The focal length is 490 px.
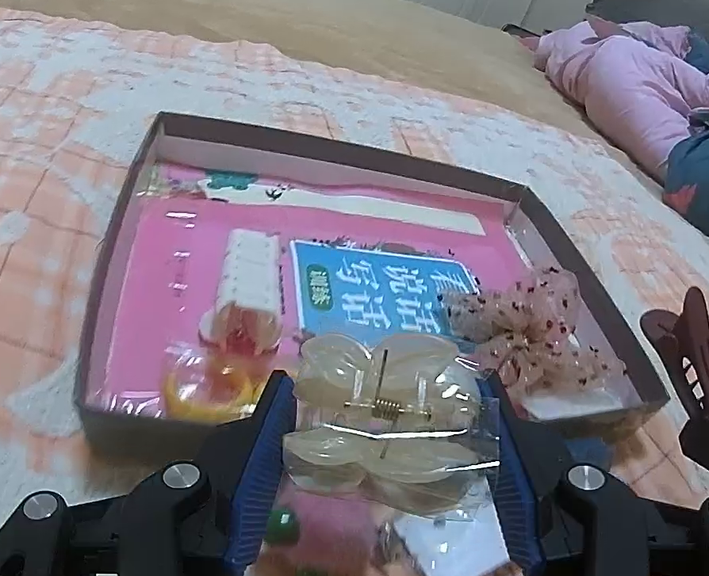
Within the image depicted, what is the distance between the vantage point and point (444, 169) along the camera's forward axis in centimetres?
37.6

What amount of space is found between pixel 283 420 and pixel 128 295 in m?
0.160

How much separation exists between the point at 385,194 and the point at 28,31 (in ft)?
1.563

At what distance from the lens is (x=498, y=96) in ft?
2.602

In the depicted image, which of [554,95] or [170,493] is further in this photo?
[554,95]

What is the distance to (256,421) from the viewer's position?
9.7 centimetres

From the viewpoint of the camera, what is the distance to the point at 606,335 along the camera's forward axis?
0.990ft

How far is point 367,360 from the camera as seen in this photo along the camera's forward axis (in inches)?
4.80

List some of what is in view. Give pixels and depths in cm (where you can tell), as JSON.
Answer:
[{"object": "shallow brown box", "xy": [303, 138], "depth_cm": 33.8}, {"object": "yellow ring", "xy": [207, 387]}, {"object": "speckled pink scrunchie", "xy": [527, 332], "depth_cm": 26.6}, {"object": "small white card", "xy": [457, 546], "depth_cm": 17.2}, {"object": "white hair clip", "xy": [247, 281], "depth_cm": 21.1}]

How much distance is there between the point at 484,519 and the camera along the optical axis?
0.182m

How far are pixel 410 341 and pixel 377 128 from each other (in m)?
0.377

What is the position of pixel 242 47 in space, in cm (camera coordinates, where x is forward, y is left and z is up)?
(53.3, 14.0, 29.1)

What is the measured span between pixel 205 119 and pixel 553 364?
272 millimetres

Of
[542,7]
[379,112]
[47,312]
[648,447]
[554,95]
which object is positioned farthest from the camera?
[542,7]

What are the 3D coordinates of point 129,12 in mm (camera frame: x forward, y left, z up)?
(567, 330, 390)

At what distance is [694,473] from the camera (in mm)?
249

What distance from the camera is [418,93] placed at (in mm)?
613

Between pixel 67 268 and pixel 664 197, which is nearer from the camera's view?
pixel 67 268
